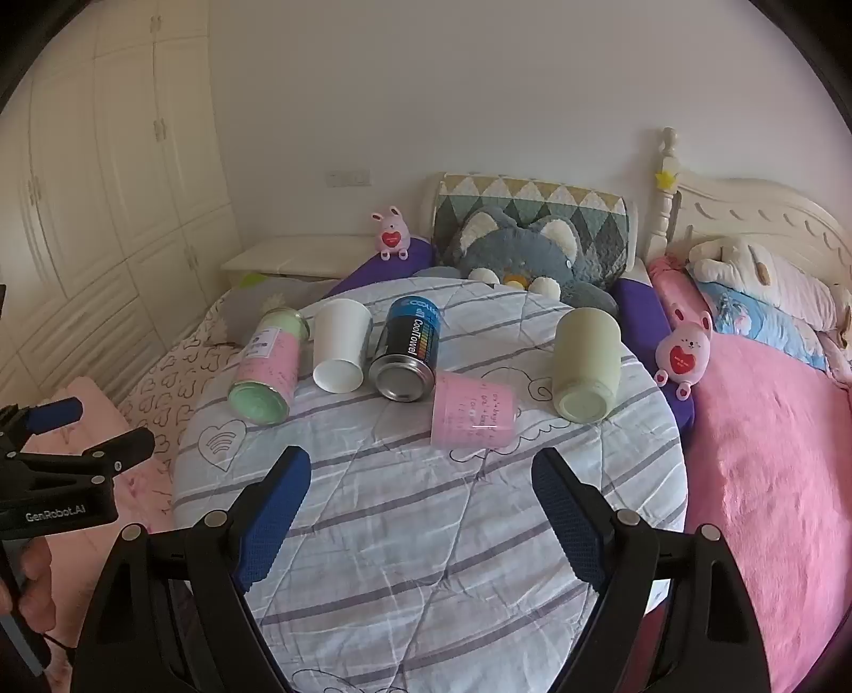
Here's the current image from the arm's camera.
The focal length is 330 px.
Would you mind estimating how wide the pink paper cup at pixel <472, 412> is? Roughly 6.5 centimeters
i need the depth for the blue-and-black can Roughly 30.3 centimeters
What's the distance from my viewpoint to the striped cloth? Roughly 20.0 centimeters
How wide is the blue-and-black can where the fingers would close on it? Roughly 6.0 centimeters
